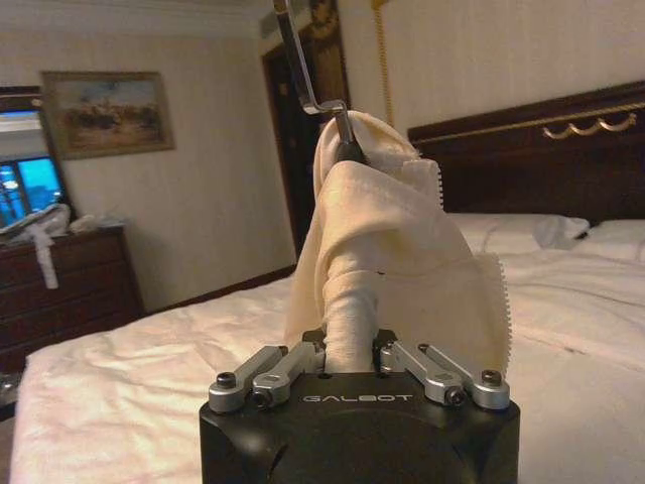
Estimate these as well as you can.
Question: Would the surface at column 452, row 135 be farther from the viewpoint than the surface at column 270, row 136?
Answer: no

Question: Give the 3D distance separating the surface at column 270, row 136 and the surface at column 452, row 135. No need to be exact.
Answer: 2.2 m

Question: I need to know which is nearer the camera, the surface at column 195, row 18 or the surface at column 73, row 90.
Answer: the surface at column 73, row 90

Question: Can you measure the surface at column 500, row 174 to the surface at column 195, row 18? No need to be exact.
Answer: 2.9 m

